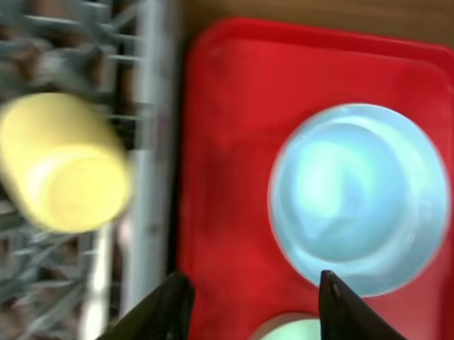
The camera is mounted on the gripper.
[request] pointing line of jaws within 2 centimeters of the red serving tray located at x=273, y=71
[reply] No.
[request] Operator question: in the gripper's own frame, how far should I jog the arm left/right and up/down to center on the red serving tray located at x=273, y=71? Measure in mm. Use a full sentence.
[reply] The alignment correction needed for the red serving tray located at x=273, y=71 in the end effector's frame is 17 millimeters right and 29 millimeters up.
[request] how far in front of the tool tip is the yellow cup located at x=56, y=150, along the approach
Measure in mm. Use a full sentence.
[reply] For the fingertips to be even with the yellow cup located at x=56, y=150, the arm must advance 83 millimeters.
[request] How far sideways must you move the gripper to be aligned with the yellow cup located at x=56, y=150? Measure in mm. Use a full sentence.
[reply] To be in line with the yellow cup located at x=56, y=150, the fingertips should slide 105 millimeters left.
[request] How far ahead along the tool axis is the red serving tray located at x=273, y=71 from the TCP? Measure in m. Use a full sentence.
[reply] The fingertips would come level with the red serving tray located at x=273, y=71 after a forward move of 0.252 meters.
